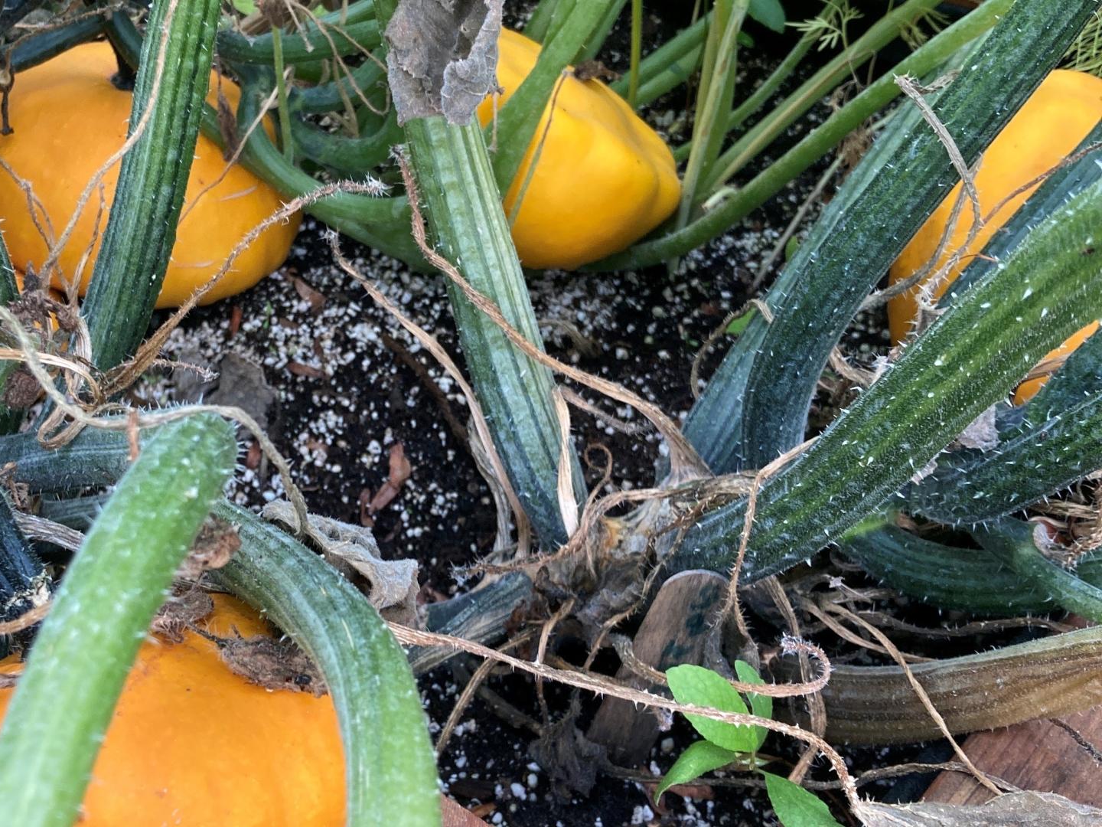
Distance of the decaying leaf fragment at pixel (362,563) from the lens? A rough figure will do. -> 54 cm
the green seedling leaf at pixel (718,699), width
A rough figure will do. -> 2 cm
How far back from the lens is the squash fruit with green stem scar at pixel (78,149)? A rough figure will do. -> 76 cm
